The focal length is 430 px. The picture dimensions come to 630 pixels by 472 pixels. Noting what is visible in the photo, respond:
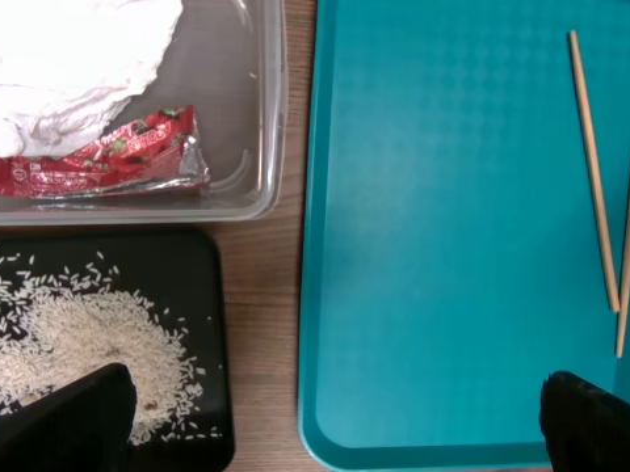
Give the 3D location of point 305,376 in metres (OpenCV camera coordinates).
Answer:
(-0.008, 0.113, 0.342)

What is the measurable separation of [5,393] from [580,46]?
52.9cm

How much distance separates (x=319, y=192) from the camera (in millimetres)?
333

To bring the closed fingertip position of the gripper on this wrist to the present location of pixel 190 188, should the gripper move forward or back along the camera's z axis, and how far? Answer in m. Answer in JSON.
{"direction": "forward", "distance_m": 0.217}

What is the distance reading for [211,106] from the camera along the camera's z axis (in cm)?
32.3

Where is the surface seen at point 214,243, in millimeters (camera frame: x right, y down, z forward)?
(-77, 6, 335)

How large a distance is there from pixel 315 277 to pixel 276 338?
60 millimetres

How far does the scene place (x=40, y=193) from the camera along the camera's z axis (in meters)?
0.29

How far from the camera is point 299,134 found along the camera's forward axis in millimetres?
332

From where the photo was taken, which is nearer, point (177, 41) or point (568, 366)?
point (177, 41)

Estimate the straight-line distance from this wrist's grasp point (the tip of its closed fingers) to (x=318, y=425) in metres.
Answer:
0.29

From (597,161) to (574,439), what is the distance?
0.34 m

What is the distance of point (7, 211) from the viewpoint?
30.9cm

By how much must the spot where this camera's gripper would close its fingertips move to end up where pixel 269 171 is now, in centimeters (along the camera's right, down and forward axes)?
(-3.9, -8.3, 23.3)

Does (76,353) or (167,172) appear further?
(76,353)

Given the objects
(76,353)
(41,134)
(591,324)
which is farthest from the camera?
(591,324)

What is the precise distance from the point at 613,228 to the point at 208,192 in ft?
1.13

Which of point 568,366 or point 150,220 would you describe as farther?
point 568,366

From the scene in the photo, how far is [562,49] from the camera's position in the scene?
337 mm

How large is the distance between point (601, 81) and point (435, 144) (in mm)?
155

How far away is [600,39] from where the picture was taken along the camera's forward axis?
1.110 feet

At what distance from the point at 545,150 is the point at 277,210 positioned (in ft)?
0.75

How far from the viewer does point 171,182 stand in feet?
0.99

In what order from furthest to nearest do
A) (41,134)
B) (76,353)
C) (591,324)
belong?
(591,324) → (76,353) → (41,134)

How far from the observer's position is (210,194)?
32.7 centimetres

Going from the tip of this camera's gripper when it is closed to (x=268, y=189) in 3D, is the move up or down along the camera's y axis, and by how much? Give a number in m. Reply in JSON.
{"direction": "up", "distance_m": 0.070}

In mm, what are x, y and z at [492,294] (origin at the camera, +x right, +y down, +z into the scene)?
(152, 50, 355)
